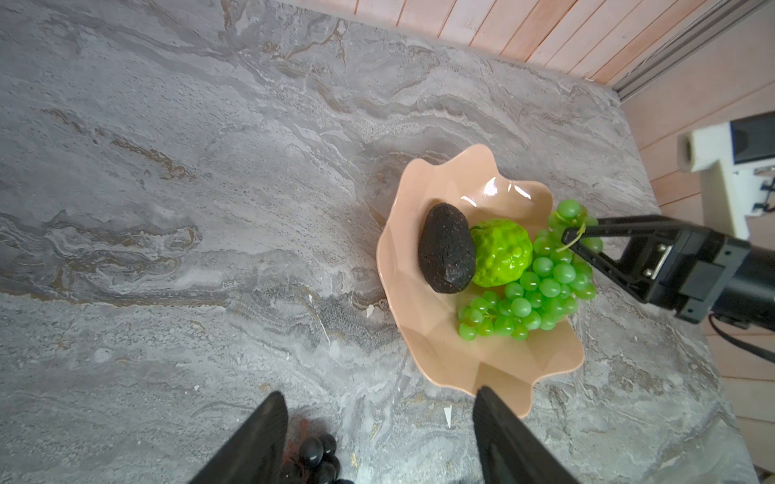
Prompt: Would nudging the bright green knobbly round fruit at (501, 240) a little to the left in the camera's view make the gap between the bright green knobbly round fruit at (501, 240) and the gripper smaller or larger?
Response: smaller

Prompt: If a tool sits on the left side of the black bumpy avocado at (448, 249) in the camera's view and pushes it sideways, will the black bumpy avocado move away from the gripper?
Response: yes

